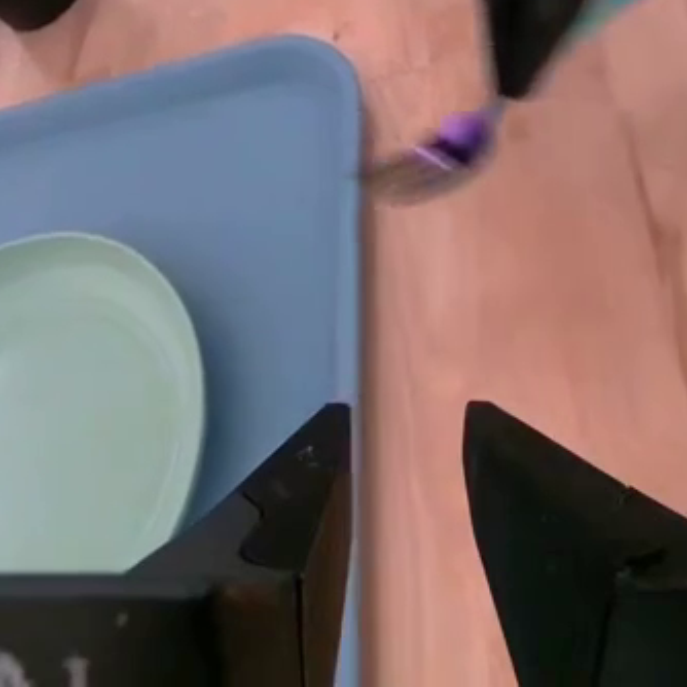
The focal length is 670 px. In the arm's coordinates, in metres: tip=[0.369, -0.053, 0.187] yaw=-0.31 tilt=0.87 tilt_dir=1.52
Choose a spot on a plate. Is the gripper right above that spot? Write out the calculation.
Plate: pixel (9, 459)
Going straight down, the gripper lands at: (512, 578)
Gap right in the picture ≈ -0.276 m
Gap up in the picture ≈ 0.073 m
Picture right, in the arm's axes = (cos(yaw), sin(yaw)) = (cos(-0.31), sin(-0.31)) = (0.952, -0.305)
Picture up, in the arm's axes = (-sin(yaw), cos(yaw)) = (0.305, 0.952)
Move = gap right × picture right + gap up × picture up = -0.276 × (0.952, -0.305) + 0.073 × (0.305, 0.952) = (-0.240, 0.154) m
Target = tip + move = (0.369, -0.053) + (-0.240, 0.154) = (0.129, 0.101) m
Length of the move = √((-0.240)² + 0.154²) = 0.285 m
Lined up (within 0.02 m)? 0.285 ≥ 0.02, so no
